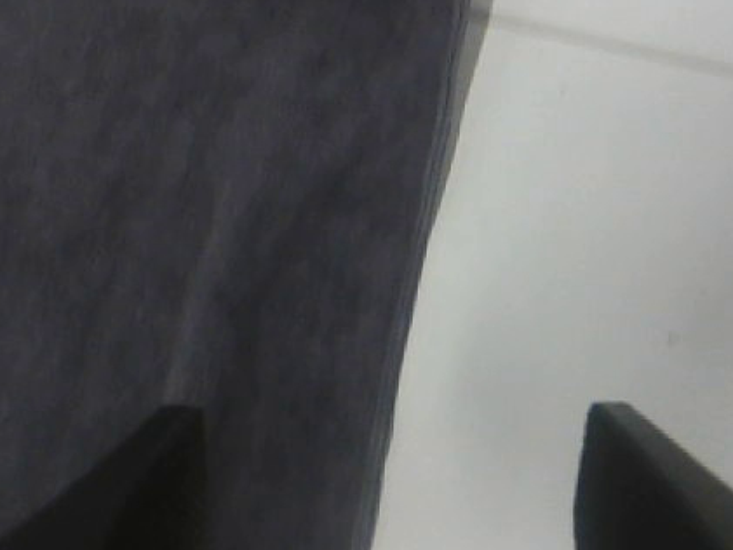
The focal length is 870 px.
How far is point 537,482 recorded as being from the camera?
25.4 centimetres

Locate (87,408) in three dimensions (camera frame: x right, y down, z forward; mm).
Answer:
(-84, 40, 269)

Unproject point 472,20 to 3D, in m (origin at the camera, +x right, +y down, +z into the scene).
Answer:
(0.033, -0.080, 0.269)

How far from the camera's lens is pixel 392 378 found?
0.260 meters

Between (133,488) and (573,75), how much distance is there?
0.208 metres

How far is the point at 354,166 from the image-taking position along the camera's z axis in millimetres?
264

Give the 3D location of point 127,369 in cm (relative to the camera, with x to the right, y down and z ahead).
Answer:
(-7.2, 2.9, 26.9)

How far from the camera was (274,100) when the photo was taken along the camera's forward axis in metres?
0.268

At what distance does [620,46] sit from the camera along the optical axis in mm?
262

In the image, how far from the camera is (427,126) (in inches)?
10.39

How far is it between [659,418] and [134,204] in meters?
0.169

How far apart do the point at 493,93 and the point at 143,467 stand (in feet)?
0.640

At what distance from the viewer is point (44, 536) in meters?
0.085

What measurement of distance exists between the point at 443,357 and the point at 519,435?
0.104ft

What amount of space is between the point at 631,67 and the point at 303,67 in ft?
0.329

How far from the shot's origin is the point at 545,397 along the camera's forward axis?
0.256 meters

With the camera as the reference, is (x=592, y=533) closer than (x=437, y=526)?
Yes

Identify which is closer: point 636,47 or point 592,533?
point 592,533

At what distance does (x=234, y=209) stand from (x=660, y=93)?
0.134 m

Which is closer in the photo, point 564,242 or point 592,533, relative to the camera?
point 592,533

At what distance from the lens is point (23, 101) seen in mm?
280
